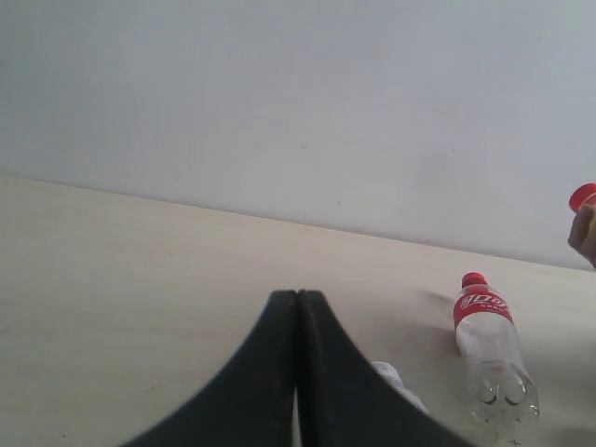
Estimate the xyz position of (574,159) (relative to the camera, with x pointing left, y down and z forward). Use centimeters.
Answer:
(-44.9, -7.0, 74.8)

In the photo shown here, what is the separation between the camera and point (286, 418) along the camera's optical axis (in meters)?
0.066

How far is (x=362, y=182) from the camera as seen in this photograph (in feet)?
2.365

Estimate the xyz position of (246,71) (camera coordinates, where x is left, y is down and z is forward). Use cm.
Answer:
(6.8, -17.8, 62.3)

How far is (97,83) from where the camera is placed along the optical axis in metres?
0.607

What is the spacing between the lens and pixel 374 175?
0.718 metres

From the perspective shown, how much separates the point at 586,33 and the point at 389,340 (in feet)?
1.722

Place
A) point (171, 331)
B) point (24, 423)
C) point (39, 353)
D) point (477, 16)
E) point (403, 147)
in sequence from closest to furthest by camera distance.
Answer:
point (24, 423), point (39, 353), point (171, 331), point (477, 16), point (403, 147)

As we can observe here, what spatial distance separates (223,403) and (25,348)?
378 millimetres

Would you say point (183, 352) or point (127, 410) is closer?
point (127, 410)

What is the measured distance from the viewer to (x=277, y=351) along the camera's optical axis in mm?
85

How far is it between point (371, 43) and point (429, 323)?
0.374 metres

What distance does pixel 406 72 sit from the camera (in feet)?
2.137

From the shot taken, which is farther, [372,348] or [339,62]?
[339,62]

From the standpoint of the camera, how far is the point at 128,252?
1.754 ft

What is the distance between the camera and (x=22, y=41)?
575mm

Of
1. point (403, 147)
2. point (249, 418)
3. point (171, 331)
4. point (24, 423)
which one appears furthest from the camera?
point (403, 147)

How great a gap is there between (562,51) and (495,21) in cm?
11.7

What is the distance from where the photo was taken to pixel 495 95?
0.685m

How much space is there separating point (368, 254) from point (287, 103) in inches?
9.86

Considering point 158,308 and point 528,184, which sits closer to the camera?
point 158,308

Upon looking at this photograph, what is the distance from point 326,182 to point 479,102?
0.255 metres

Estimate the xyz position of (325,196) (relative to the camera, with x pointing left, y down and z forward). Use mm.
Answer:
(-46, -9, 723)
